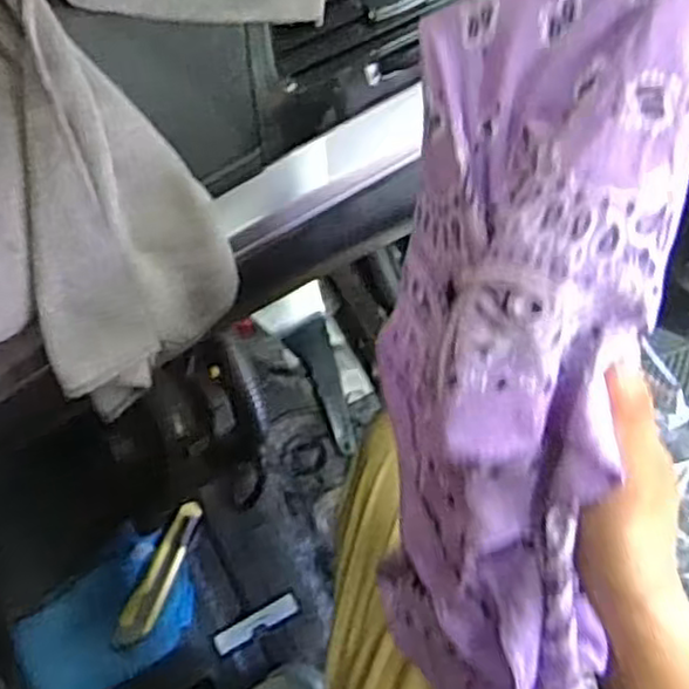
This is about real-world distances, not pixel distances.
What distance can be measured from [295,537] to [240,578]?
0.076 metres

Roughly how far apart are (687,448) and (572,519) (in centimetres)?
99.9

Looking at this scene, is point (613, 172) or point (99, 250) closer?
point (613, 172)

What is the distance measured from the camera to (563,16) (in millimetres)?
305

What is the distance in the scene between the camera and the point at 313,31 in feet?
1.210

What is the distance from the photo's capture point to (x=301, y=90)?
0.374 metres

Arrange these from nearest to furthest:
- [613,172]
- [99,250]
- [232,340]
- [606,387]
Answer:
[613,172] < [606,387] < [99,250] < [232,340]

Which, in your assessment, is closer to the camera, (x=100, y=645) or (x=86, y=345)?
(x=86, y=345)

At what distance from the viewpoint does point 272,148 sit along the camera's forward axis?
377mm

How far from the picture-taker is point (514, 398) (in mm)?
302

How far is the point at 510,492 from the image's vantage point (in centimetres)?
33.2

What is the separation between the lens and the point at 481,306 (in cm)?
30.1

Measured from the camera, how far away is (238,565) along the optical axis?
947 mm

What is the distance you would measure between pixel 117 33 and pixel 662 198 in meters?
0.229

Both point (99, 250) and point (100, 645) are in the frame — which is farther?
point (100, 645)

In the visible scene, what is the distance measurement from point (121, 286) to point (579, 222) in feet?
0.657

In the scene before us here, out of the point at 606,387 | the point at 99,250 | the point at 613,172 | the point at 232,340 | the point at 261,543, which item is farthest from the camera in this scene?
the point at 261,543

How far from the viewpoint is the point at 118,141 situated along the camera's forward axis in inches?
12.98

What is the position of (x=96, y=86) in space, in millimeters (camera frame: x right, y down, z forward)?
(-103, -107, 320)

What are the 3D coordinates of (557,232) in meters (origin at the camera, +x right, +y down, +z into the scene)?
(0.077, -0.041, 0.291)

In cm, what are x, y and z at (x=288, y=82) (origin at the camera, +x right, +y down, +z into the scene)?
(-2.7, -12.5, 37.0)

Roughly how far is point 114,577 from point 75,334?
61.2 cm

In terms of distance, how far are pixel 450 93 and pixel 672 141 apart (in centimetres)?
9.6
